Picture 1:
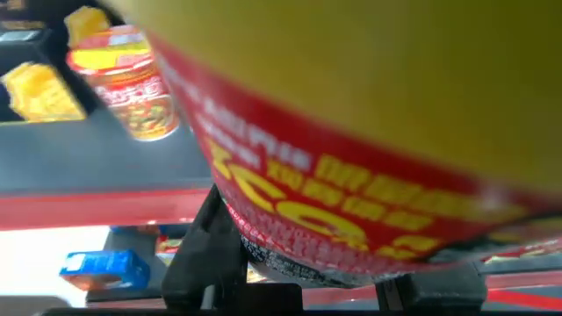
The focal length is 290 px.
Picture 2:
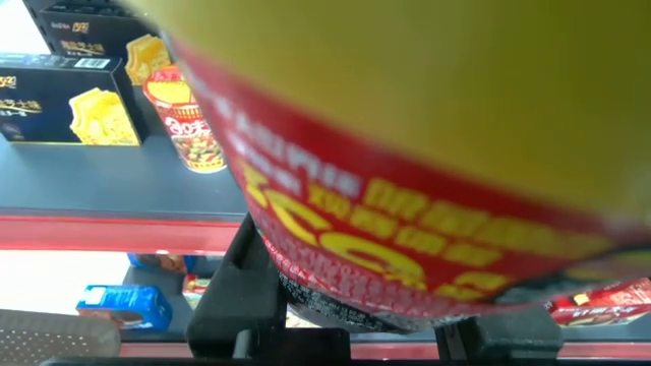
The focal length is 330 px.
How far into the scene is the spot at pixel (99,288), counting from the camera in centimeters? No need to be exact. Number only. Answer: 59
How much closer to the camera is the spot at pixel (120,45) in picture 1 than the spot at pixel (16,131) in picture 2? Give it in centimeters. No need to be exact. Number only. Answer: 11
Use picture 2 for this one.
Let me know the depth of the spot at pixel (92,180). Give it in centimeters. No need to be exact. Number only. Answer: 37
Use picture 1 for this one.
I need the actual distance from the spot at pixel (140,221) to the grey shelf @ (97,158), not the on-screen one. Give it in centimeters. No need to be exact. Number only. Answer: 9
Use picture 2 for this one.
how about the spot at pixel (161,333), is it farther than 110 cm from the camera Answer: No.
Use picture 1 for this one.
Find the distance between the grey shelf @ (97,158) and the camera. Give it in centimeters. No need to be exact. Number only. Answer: 32
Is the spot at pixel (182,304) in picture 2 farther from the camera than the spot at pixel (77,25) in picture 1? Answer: Yes.
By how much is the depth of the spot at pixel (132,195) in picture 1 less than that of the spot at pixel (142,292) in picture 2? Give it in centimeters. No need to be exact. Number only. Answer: 29
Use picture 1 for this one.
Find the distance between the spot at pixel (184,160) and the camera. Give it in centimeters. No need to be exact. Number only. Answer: 32
